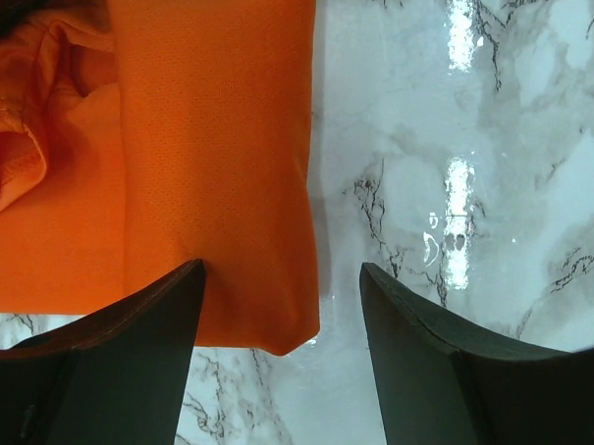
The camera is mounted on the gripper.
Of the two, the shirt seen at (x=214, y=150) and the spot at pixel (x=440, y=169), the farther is the spot at pixel (x=440, y=169).
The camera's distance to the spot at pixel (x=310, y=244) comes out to 156mm.
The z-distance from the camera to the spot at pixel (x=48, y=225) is 188mm.
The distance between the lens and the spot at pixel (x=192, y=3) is 131mm.
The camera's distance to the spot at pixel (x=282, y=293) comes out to 150mm.
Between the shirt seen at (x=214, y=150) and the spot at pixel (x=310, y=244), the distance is 53mm.
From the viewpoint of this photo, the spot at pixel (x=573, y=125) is 154mm away.
